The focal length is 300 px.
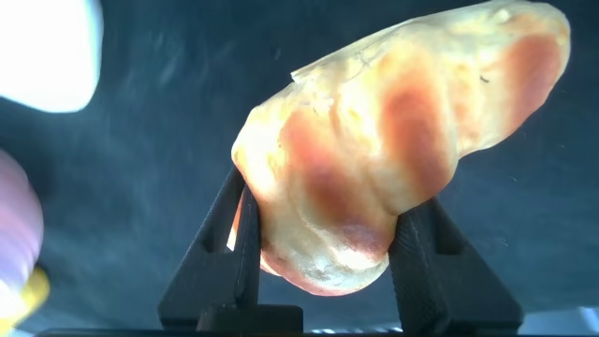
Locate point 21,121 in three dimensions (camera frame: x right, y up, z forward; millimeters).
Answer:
(-163, 30, 177)

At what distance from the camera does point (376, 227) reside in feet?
0.30

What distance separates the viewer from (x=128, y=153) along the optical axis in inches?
7.24

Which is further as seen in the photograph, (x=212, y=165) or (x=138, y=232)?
(x=138, y=232)

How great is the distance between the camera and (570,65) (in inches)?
4.35

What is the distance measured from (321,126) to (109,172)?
6.95 inches

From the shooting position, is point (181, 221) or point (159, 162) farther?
point (181, 221)

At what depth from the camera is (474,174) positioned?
0.15 meters

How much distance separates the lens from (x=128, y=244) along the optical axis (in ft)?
0.89

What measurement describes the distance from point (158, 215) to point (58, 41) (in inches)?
5.51

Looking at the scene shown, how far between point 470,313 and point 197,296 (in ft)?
0.20

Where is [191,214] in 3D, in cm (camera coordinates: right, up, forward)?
(-7.7, -3.2, 22.0)

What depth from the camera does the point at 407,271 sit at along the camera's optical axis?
0.09 metres

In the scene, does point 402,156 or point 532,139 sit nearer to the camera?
point 402,156

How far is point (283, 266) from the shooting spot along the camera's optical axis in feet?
0.34

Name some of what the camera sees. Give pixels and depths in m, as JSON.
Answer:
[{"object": "croissant", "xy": [393, 139], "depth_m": 0.078}]

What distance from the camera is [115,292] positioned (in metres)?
0.36

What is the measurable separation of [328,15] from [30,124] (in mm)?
185
